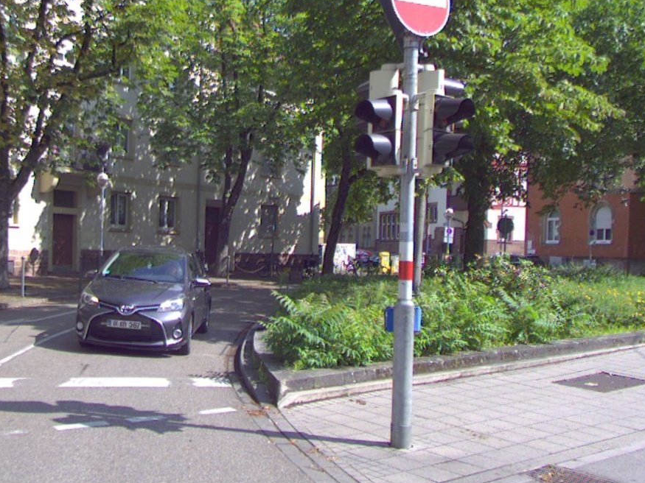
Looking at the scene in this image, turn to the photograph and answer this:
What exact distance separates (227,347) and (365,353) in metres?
2.94

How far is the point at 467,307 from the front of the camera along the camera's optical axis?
10254 millimetres

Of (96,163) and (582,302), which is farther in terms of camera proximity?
(96,163)

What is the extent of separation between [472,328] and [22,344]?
242 inches

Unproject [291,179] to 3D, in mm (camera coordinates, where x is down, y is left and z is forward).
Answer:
(-3117, 1702, 38692)

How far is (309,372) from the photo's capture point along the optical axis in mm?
7791

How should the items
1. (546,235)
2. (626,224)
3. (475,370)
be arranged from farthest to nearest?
(546,235), (626,224), (475,370)

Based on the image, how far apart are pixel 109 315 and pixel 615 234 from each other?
44.3 metres

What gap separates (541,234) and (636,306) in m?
42.6

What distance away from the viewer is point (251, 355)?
971cm

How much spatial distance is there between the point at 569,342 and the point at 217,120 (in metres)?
19.0

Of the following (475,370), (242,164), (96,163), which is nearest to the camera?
(475,370)

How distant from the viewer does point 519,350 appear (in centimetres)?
1053

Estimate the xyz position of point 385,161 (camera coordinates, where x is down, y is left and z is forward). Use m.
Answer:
(-0.61, -0.48, 6.07)

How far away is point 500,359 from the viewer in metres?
10.1

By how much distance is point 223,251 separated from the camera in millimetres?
30449

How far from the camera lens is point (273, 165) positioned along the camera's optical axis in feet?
104

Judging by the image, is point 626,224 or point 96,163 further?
point 626,224

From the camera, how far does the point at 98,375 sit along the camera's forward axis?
26.0ft

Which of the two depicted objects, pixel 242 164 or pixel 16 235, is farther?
pixel 242 164

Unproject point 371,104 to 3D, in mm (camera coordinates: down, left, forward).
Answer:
(-1050, -358, 6031)

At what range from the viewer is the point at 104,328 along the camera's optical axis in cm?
984

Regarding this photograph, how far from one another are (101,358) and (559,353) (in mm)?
6328
